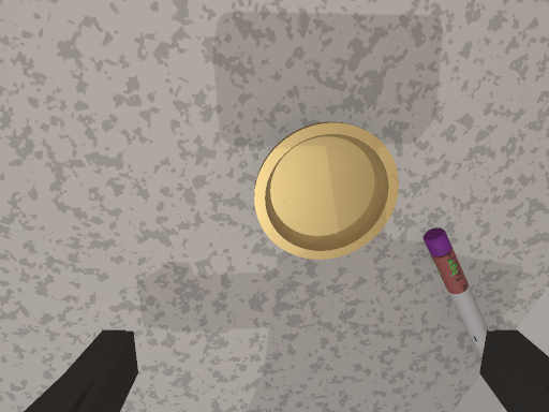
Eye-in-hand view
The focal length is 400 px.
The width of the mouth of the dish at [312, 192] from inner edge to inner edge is 0.050 meters.
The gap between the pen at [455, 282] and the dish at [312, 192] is 0.025 meters.
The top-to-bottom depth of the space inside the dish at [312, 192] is 0.008 meters.
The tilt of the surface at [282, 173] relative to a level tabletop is 0°.
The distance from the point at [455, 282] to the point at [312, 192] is 0.081 meters.
